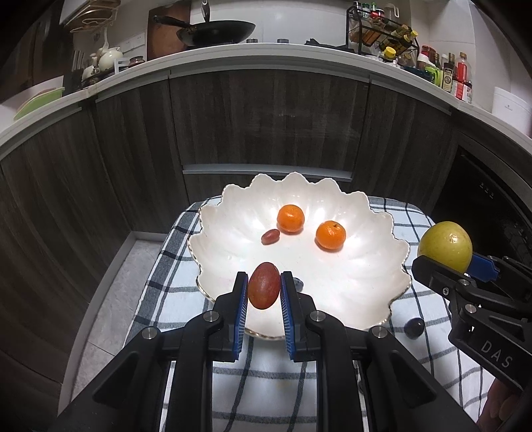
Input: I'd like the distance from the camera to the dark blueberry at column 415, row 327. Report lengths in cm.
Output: Roughly 18.3 cm.
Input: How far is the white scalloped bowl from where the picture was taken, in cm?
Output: 25.2 cm or so.
